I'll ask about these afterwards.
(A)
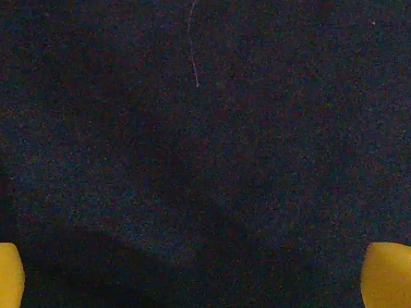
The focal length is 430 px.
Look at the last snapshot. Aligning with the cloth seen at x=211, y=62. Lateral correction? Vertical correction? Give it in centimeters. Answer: Right by 0.5 centimetres and up by 3.7 centimetres.
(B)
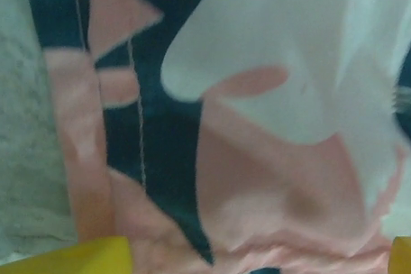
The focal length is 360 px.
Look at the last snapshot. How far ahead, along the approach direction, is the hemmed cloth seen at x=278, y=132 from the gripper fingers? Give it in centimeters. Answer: 1.9 centimetres.
